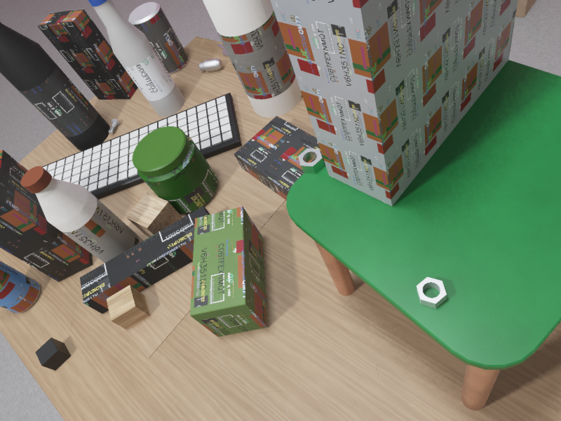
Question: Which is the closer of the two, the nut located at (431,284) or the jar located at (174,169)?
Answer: The nut.

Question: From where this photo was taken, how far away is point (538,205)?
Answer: 28.7cm.

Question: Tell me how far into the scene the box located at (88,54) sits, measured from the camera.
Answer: 78.2cm.

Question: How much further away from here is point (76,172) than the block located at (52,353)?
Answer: 21.4cm.

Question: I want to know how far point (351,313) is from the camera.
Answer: 47.6cm.

